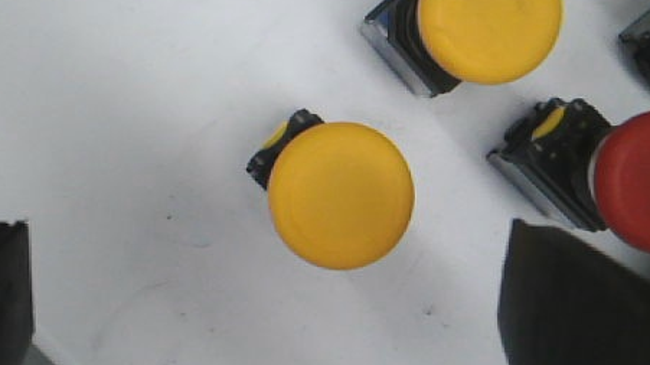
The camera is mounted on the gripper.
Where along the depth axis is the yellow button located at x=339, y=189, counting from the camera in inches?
7.2 in from the camera.

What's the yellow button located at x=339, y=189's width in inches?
About 1.5 in across.

